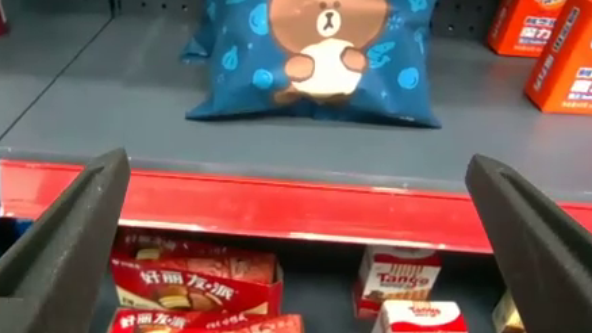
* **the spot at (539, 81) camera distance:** 41.4 centimeters.
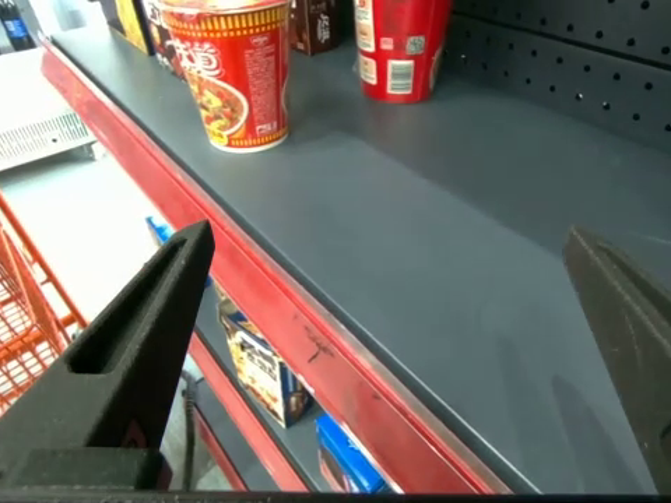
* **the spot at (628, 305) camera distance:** 9.1 centimeters.
